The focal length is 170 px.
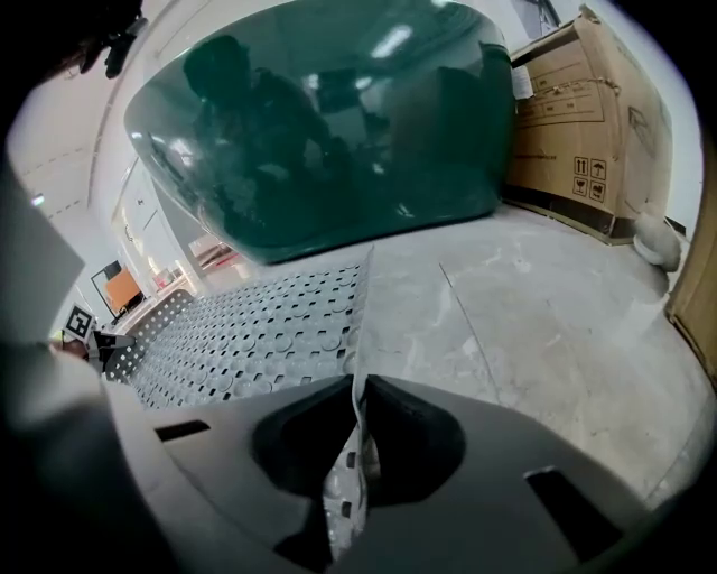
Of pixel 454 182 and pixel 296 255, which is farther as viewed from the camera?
pixel 296 255

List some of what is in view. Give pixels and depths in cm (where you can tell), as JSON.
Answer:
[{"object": "mat", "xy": [258, 330], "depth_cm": 20.2}, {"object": "dark green bathtub", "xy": [325, 122]}]

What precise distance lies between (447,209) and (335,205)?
0.252 m

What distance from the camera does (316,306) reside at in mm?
216

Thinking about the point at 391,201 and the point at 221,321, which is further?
the point at 391,201

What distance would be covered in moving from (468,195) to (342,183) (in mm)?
286

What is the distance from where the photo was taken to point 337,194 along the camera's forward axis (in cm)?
30.8

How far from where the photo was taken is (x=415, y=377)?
117 millimetres

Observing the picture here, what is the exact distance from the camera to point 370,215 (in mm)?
345

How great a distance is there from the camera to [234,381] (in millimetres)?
141

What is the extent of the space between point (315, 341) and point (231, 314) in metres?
0.207

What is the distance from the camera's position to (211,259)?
1157 millimetres

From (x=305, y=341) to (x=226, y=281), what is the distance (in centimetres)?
47.4

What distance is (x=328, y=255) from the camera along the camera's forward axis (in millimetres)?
386

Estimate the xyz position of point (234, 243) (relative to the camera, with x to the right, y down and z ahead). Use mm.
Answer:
(-332, -128, 380)

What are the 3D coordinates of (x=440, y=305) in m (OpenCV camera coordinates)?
(0.087, 0.014, 0.172)

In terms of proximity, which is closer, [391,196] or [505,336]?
[505,336]

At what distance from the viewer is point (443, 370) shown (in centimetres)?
11.6
